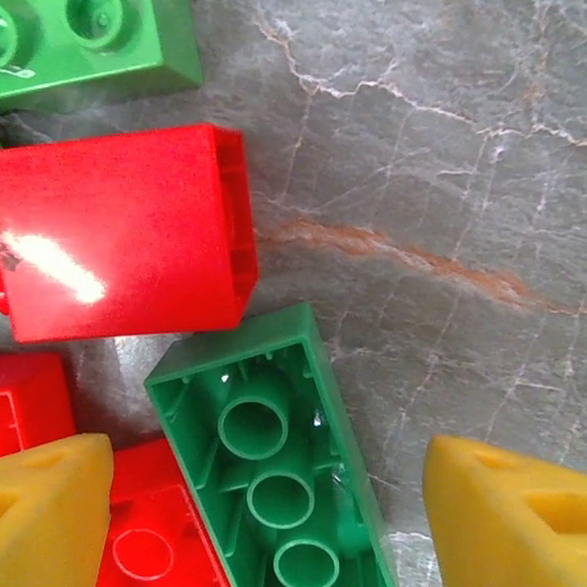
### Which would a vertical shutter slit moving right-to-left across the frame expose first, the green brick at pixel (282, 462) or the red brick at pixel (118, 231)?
The green brick.

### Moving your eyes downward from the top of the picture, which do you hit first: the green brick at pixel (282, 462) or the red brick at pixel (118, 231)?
The red brick.

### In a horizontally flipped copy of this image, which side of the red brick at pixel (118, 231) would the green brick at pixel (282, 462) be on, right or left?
Left.

